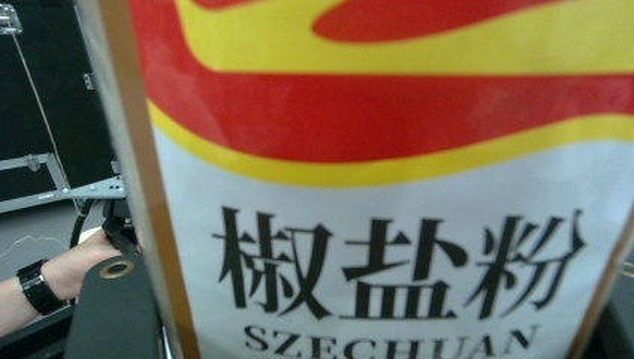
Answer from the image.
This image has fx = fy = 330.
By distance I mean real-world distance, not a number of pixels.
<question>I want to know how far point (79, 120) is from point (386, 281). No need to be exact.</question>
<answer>About 1.9m apart.</answer>
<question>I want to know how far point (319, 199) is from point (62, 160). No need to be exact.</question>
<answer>About 1.9m apart.</answer>
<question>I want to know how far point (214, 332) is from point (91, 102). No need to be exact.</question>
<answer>About 1.9m apart.</answer>
